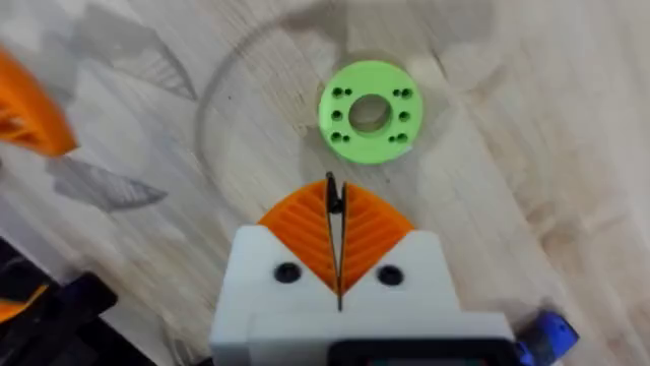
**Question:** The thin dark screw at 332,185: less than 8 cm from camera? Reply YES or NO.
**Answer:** NO.

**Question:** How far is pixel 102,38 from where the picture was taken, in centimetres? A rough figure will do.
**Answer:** 31

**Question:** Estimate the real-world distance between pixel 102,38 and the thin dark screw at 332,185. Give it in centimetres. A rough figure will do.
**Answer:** 25

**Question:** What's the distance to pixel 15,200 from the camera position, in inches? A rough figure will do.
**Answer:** 14

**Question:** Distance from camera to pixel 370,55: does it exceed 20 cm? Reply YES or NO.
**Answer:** YES.

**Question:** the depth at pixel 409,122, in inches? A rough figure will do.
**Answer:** 13

